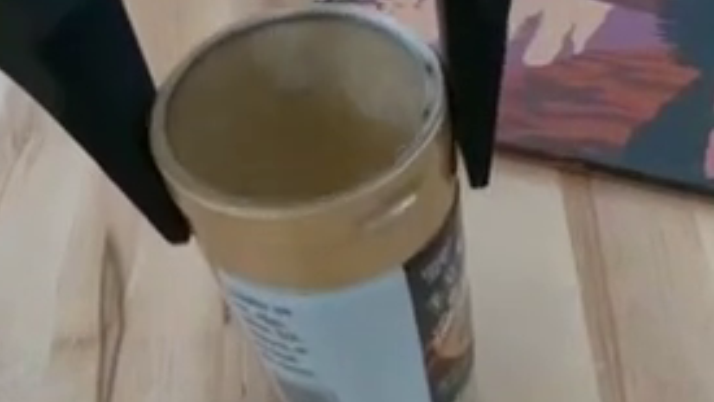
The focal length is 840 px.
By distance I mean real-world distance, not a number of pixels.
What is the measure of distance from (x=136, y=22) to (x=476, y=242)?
8.14 inches

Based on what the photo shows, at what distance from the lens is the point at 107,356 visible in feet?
0.93

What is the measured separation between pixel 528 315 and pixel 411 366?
8.3cm

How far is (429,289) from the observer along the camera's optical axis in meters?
0.18

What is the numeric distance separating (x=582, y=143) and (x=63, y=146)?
0.21 metres

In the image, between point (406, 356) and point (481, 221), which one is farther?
point (481, 221)

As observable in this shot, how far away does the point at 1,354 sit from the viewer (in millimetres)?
290

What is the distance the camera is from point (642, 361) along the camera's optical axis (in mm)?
249

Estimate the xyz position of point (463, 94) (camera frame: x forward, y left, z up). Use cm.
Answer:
(16.2, -2.1, 2.0)

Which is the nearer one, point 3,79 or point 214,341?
point 214,341

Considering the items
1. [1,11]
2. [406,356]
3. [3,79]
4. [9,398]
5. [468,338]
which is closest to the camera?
[1,11]

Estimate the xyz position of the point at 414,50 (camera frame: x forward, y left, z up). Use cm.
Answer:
(17.4, -1.2, 3.0)

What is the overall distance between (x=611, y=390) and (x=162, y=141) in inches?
6.06

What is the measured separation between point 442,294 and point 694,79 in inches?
7.33

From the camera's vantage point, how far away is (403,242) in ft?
0.55

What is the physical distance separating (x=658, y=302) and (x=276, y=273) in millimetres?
151

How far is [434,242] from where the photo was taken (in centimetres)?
17.5

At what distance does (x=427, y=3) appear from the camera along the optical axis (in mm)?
377

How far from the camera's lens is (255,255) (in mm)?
162

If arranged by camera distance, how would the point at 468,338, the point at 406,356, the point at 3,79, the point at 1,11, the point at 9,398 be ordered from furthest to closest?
the point at 3,79 > the point at 9,398 > the point at 468,338 > the point at 406,356 > the point at 1,11

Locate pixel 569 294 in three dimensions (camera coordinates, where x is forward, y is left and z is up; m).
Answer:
(0.270, -0.070, -0.031)

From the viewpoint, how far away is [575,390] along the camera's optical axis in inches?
9.72

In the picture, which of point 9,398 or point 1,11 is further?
point 9,398
